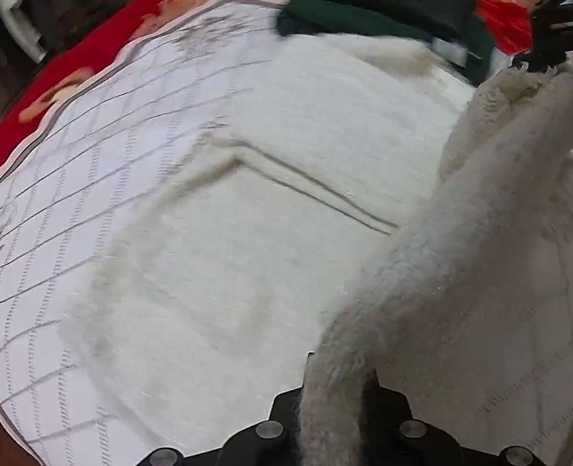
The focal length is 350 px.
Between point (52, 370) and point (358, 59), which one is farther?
point (358, 59)

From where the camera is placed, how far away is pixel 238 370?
26.2 centimetres

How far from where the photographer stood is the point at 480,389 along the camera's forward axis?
23.8 cm

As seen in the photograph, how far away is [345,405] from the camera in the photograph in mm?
82

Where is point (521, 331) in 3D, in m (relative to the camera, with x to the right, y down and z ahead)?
(0.220, 0.089, 0.257)

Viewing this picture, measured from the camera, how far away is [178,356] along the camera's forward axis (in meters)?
0.267

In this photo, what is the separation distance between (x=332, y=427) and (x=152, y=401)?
0.759ft

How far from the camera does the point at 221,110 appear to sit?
0.433 m

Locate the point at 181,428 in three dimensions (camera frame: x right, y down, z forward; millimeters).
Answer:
(-90, 152, 235)

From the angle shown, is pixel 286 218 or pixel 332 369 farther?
pixel 286 218

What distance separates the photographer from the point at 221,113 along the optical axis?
43.0cm

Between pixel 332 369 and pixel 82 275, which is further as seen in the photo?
pixel 82 275

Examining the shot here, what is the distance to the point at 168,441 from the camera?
0.761ft

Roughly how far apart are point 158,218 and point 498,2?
85.0 centimetres

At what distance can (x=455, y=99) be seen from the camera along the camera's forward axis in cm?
36.8

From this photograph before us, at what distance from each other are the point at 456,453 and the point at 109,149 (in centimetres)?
49.9

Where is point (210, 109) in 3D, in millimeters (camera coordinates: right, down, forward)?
(-106, -167, 436)

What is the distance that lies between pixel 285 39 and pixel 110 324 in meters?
0.489

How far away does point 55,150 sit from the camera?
1.479 ft

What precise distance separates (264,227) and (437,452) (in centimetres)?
28.4

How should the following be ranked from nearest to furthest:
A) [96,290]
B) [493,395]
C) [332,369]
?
1. [332,369]
2. [493,395]
3. [96,290]

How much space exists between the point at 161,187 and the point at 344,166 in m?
0.205

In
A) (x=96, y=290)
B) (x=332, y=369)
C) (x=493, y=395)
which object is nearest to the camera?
(x=332, y=369)
